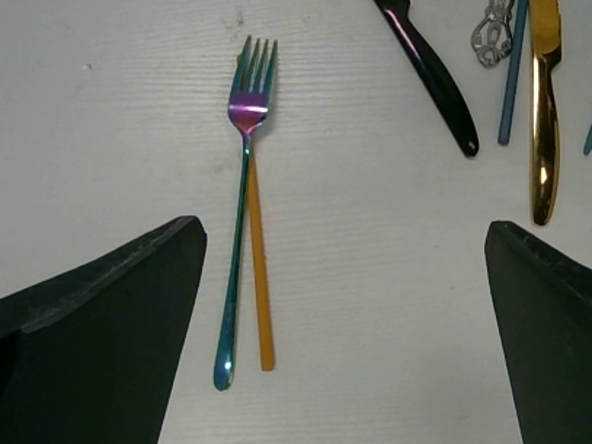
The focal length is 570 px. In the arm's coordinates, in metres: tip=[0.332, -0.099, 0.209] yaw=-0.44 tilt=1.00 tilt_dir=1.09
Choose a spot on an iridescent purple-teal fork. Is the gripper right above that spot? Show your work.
Iridescent purple-teal fork: at (243, 173)
Spot straight below the gripper: (337, 233)
Offset right in the picture ≈ -0.055 m
Offset up in the picture ≈ 0.035 m
Picture right, in the arm's axes = (cos(yaw), sin(yaw)) = (cos(-0.44), sin(-0.44)) = (0.905, -0.426)
Picture up, in the arm's axes = (-sin(yaw), cos(yaw)) = (0.426, 0.905)
Move = offset right × picture right + offset up × picture up = -0.055 × (0.905, -0.426) + 0.035 × (0.426, 0.905) = (-0.035, 0.055) m
New position = tip + move = (0.332, -0.099) + (-0.035, 0.055) = (0.297, -0.044) m
Length of the move = √((-0.035)² + 0.055²) = 0.065 m
Lined up (within 0.02 m)? 0.065 ≥ 0.02, so no
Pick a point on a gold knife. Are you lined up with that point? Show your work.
Gold knife: at (544, 86)
Spot straight below the gripper: (337, 233)
Offset right in the picture ≈ 0.127 m
Offset up in the picture ≈ 0.090 m
Picture right, in the arm's axes = (cos(yaw), sin(yaw)) = (cos(-0.44), sin(-0.44)) = (0.905, -0.426)
Picture up, in the arm's axes = (-sin(yaw), cos(yaw)) = (0.426, 0.905)
Move = offset right × picture right + offset up × picture up = 0.127 × (0.905, -0.426) + 0.090 × (0.426, 0.905) = (0.153, 0.027) m
New position = tip + move = (0.332, -0.099) + (0.153, 0.027) = (0.485, -0.072) m
Length of the move = √(0.153² + 0.027²) = 0.155 m
Lined up (within 0.02 m)? 0.155 ≥ 0.02, so no
